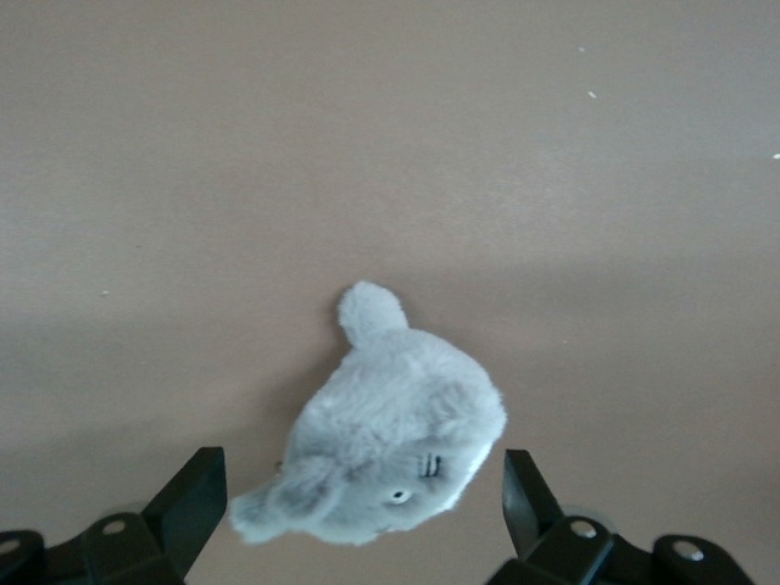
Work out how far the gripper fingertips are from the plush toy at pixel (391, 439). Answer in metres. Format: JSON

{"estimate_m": 0.017}

